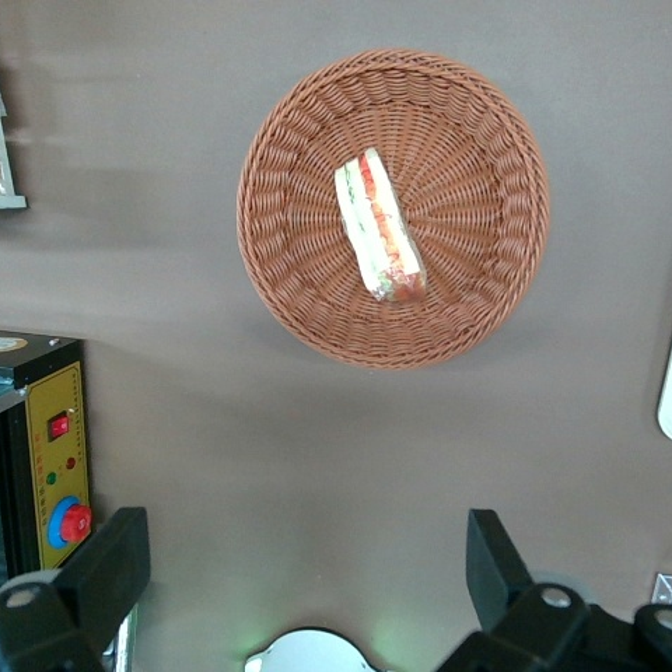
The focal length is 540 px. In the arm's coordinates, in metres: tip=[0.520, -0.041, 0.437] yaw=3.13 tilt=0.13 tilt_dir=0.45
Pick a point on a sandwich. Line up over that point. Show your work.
Sandwich: pixel (380, 228)
Where the gripper would land: (386, 303)
Error right in the picture ~ -0.001 m
Error up in the picture ~ 0.078 m
Picture right, in the arm's axes = (cos(yaw), sin(yaw)) = (cos(3.13), sin(3.13)) = (-1.000, 0.012)
Picture up, in the arm's axes = (-sin(yaw), cos(yaw)) = (-0.012, -1.000)
Move = error right * picture right + error up * picture up = -0.001 * (-1.000, 0.012) + 0.078 * (-0.012, -1.000) = (0.000, -0.078) m
Target = tip + move = (0.520, -0.041) + (0.000, -0.078) = (0.520, -0.119) m
Length of the move = sqrt(0.000**2 + (-0.078)**2) = 0.078 m
Lined up before the move (within 0.02 m)? 0.078 >= 0.02, so no
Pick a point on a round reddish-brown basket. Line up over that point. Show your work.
Round reddish-brown basket: pixel (489, 293)
Where the gripper would land: (386, 303)
Error right in the picture ~ 0.103 m
Error up in the picture ~ 0.013 m
Picture right, in the arm's axes = (cos(yaw), sin(yaw)) = (cos(3.13), sin(3.13)) = (-1.000, 0.012)
Picture up, in the arm's axes = (-sin(yaw), cos(yaw)) = (-0.012, -1.000)
Move = error right * picture right + error up * picture up = 0.103 * (-1.000, 0.012) + 0.013 * (-0.012, -1.000) = (-0.103, -0.012) m
Target = tip + move = (0.520, -0.041) + (-0.103, -0.012) = (0.417, -0.053) m
Length of the move = sqrt((-0.103)**2 + (-0.012)**2) = 0.104 m
Lined up before the move (within 0.02 m)? 0.104 >= 0.02, so no
